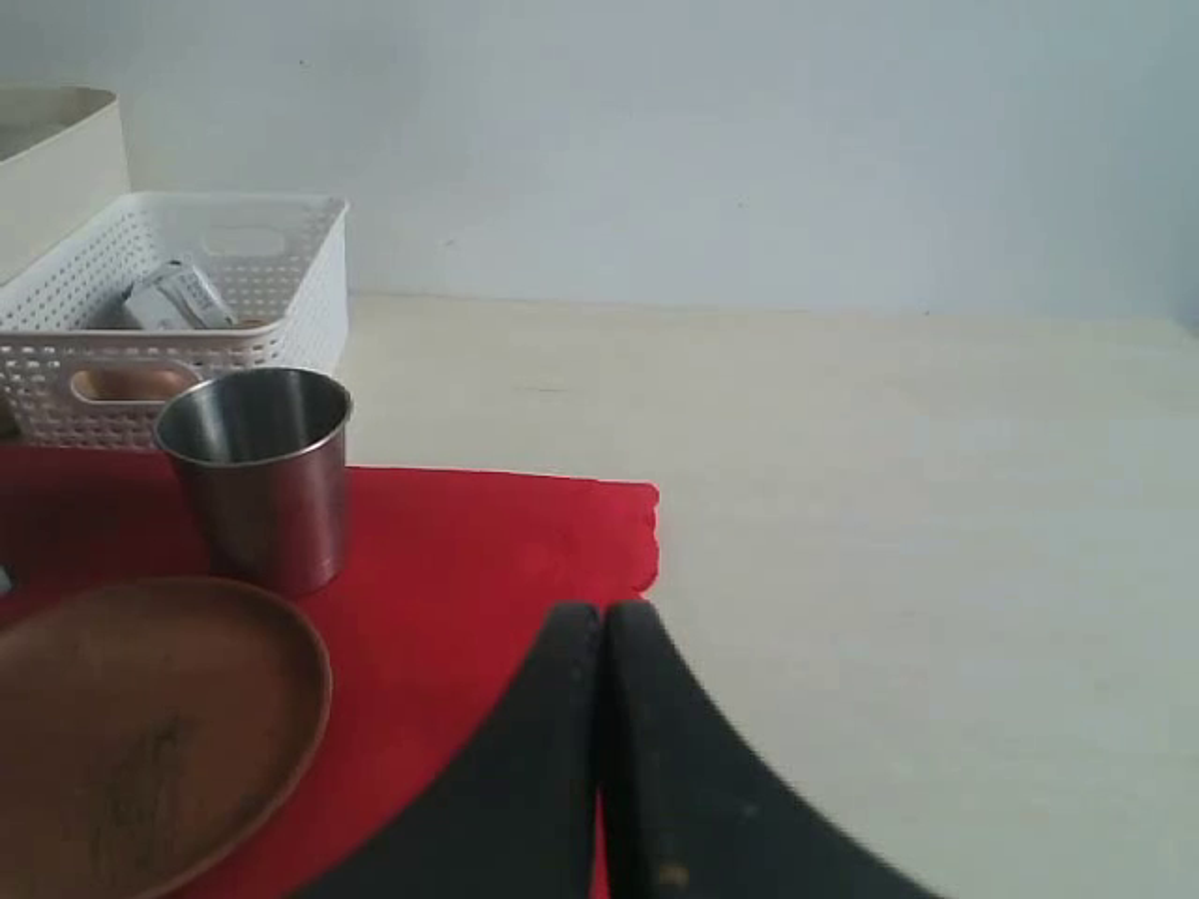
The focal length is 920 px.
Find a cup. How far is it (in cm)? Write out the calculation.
Position in the image: (251, 439)
Opposite edges: (245, 579), (254, 370)
Span in the image = √((254 - 245)² + (579 - 370)²) = 209 px
Physical span ≈ 9.2 cm
Distance = focal length · physical span / span in the image = 920 · 9.2 / 209 = 40.5 cm
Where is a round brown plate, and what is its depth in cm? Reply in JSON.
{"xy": [163, 703], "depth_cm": 34.3}
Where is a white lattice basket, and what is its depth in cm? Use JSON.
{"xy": [272, 251], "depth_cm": 62.7}
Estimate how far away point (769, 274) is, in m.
0.678
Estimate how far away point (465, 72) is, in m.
0.610
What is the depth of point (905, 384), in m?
0.598
